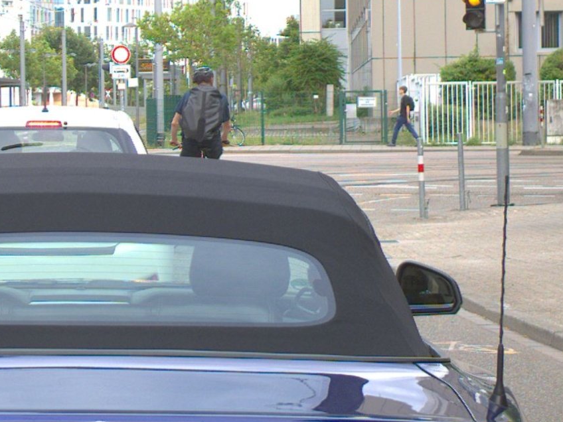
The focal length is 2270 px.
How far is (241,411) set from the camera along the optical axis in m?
4.02

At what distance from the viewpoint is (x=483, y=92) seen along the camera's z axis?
74.2 m

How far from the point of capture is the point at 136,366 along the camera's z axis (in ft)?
13.7

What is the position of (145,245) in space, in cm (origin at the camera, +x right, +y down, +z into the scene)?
(-27, 7, 457)

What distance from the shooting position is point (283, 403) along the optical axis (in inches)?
163

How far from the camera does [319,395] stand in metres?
4.18

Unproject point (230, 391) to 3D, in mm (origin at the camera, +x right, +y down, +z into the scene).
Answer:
(-92, 322, 4088)

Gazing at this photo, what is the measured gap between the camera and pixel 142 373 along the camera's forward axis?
412 centimetres

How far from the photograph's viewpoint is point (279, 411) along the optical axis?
4037mm

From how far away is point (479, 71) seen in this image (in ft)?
244

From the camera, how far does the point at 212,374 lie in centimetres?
412

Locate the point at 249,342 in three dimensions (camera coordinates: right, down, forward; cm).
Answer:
(-6, 26, 456)
